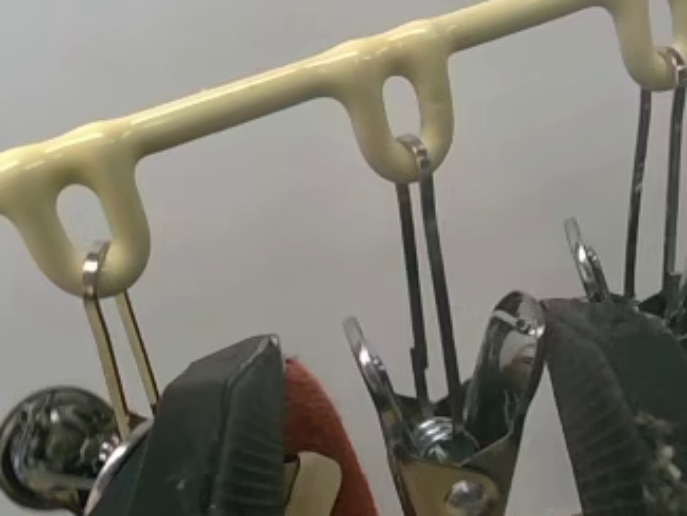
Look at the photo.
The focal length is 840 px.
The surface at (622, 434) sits 7 cm from the camera.
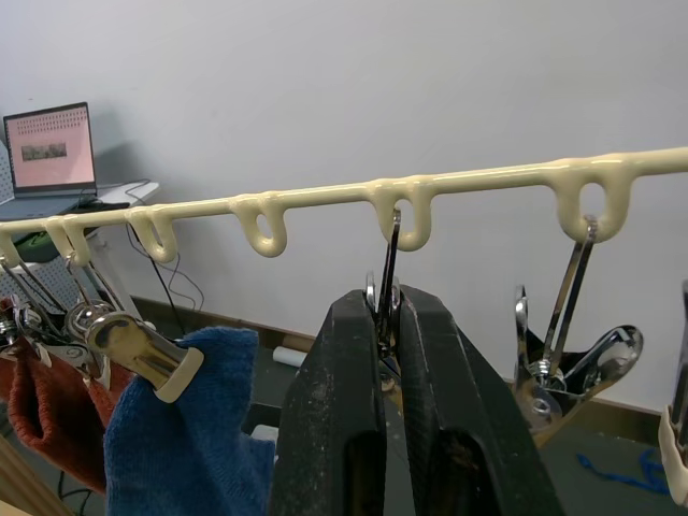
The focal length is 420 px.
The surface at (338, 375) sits 7 cm from the camera.
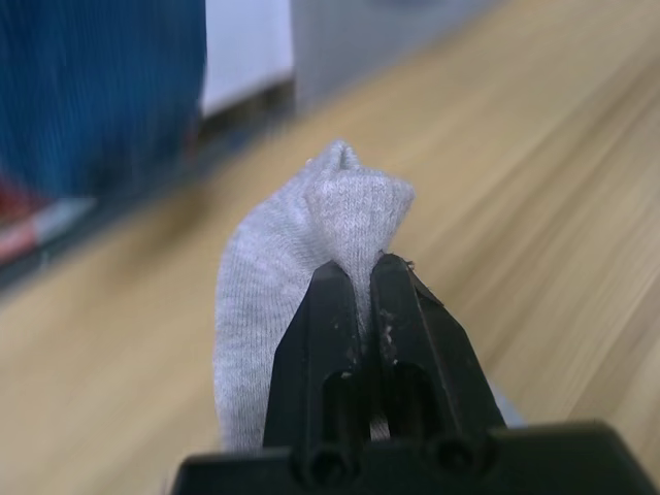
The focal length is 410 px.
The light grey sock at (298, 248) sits 11 cm from the camera.
